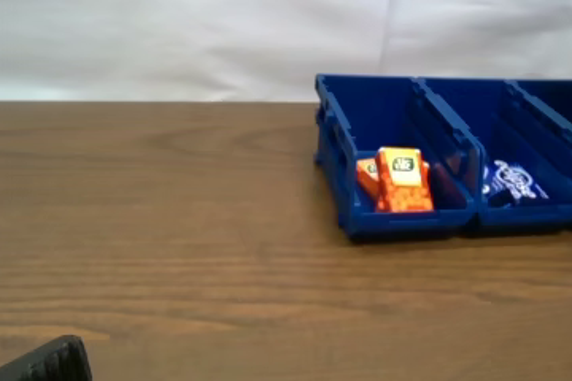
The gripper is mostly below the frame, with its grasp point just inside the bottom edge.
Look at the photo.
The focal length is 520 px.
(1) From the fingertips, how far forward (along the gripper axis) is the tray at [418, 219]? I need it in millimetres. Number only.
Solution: 267
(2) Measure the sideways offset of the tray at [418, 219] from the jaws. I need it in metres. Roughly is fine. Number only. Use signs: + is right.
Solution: +0.05
